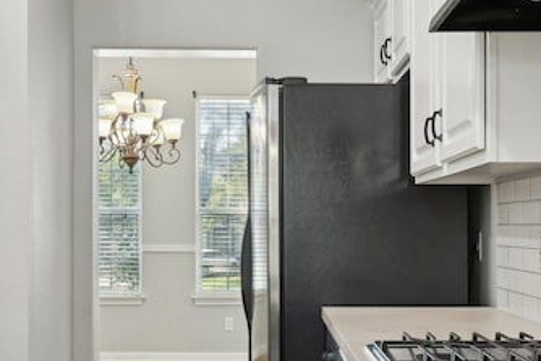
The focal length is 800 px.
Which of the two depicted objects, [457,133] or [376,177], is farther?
[376,177]

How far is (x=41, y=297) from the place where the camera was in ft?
11.0

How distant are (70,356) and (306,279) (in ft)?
4.91

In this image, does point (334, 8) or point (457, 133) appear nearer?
point (457, 133)

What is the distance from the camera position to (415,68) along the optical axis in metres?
2.82

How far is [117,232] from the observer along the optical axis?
694cm

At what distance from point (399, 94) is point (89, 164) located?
1.67m

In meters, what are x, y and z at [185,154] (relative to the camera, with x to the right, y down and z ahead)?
(-0.73, -0.22, 6.93)

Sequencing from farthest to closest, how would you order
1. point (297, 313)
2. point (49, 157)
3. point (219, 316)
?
1. point (219, 316)
2. point (49, 157)
3. point (297, 313)

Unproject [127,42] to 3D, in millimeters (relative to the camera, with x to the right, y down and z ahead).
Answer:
(-701, -670, 3978)

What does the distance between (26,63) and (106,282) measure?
3.93 meters

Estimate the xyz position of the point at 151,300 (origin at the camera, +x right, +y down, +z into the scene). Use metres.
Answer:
(-1.02, 1.03, 6.84)

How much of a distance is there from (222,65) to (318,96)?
13.1 feet

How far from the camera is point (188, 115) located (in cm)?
692

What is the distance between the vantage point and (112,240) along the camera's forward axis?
6.93m

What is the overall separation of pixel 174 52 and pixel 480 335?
2.41 meters

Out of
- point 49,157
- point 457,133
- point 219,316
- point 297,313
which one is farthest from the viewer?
point 219,316

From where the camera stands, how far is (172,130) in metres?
5.61

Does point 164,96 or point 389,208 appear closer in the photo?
point 389,208

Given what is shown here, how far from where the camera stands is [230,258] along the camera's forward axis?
6.82 meters

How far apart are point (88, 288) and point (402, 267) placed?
167 centimetres

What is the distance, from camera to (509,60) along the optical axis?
2.11 meters

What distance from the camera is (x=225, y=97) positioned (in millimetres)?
6910
